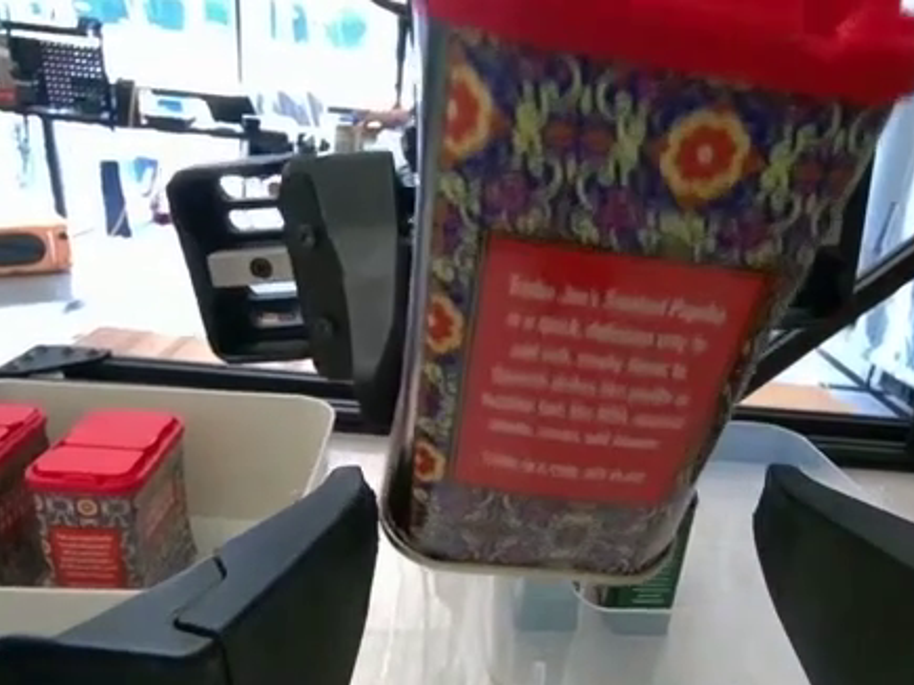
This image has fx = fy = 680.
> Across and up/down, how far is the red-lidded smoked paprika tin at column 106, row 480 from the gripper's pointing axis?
left 18.4 cm, down 8.4 cm
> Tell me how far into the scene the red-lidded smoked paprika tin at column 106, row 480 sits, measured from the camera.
approximately 29.6 cm
